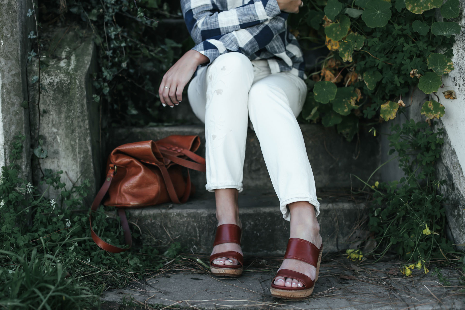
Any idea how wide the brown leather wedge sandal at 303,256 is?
0.10 m

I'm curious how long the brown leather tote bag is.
0.44 m

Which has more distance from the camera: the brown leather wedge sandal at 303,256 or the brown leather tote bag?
The brown leather tote bag

